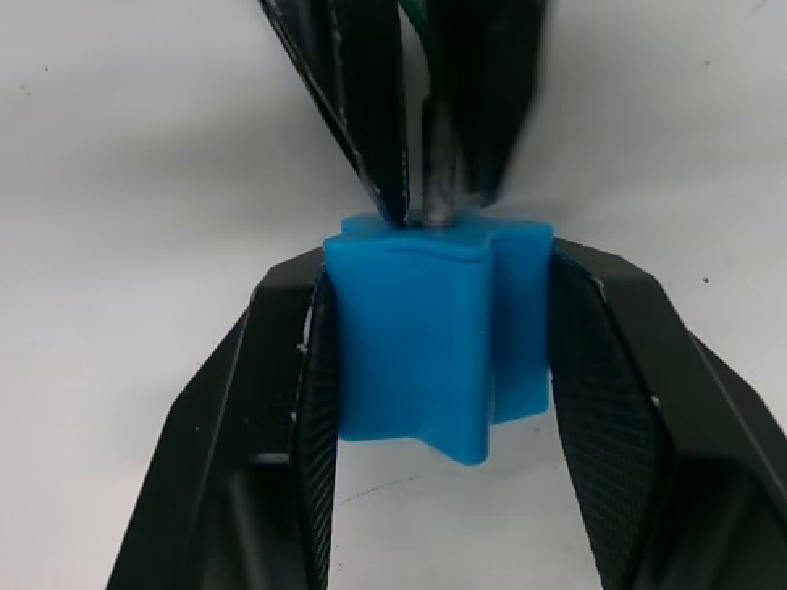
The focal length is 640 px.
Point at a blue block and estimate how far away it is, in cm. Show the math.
Position in the image: (440, 338)
Endpoints: (431, 447), (439, 232)
Size in pixels = √((439 − 431)² + (447 − 232)²) = 215 px
Physical size ≈ 2.8 cm
Distance = focal length × physical size / size in pixels = 640 × 2.8 / 215 = 8.3 cm
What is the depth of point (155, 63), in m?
0.104
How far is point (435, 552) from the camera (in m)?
0.093
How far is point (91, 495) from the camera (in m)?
0.108
